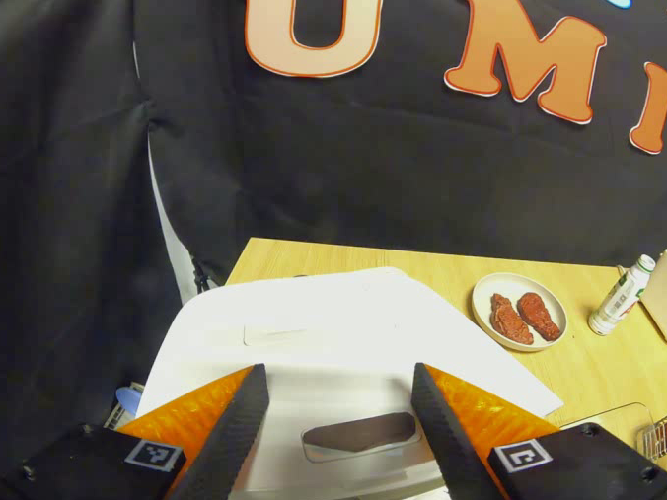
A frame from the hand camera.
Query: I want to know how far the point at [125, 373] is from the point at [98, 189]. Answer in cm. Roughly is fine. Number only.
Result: 56
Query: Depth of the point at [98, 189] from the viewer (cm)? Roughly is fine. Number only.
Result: 53
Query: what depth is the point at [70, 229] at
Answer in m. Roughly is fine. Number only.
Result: 0.47
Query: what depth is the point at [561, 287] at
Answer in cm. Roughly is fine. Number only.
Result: 57
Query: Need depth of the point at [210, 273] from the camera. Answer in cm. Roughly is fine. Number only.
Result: 96
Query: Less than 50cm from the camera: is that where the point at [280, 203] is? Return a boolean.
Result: False
